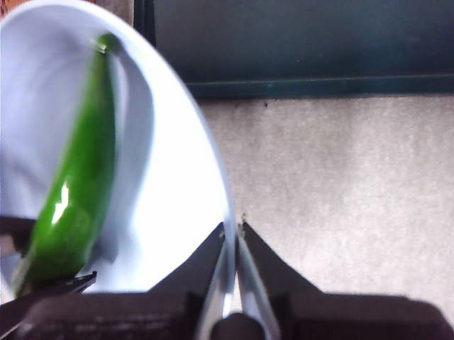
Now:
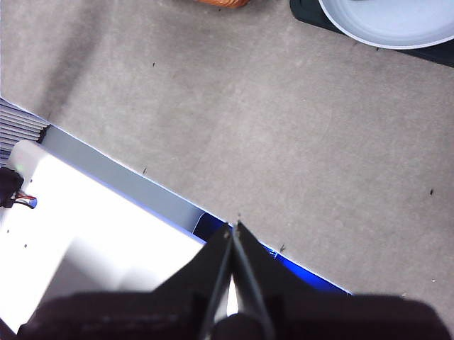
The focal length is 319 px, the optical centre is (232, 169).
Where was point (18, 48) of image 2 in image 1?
out of view
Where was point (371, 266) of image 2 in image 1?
out of view
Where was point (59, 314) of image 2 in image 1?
on the gripper
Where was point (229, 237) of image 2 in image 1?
on the gripper
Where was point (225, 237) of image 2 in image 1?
on the gripper
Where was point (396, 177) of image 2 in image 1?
hidden
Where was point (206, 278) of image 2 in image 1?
on the gripper
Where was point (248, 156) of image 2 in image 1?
hidden
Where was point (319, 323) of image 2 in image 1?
on the gripper
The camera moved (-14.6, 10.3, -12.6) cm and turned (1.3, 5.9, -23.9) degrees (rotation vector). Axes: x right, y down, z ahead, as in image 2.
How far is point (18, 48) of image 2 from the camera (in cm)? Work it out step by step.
Match in image 1: out of view, so can't triangulate
Depth by eye ≈ 61.2 cm
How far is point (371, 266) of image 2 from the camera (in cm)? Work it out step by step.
Match in image 1: out of view, so can't triangulate
Depth by eye ≈ 33.3 cm
